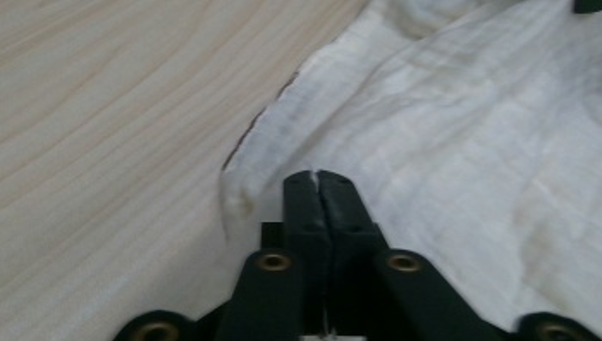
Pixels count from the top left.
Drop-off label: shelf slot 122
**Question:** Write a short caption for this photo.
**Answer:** A black gripper reaches over a crumpled white cloth on a pale wood-grain surface.

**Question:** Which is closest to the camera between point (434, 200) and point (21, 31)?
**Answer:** point (434, 200)

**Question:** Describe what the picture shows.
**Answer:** A wrist-level view shows black gripper jaws above the edge of a wrinkled whitish cloth lying on a light wood-grain surface.

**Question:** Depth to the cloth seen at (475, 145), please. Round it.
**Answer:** around 16 cm

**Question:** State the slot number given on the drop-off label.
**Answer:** The slot number is 122.

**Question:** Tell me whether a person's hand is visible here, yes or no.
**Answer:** No, no hand is visible.

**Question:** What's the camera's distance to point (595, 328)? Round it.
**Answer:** around 14 cm

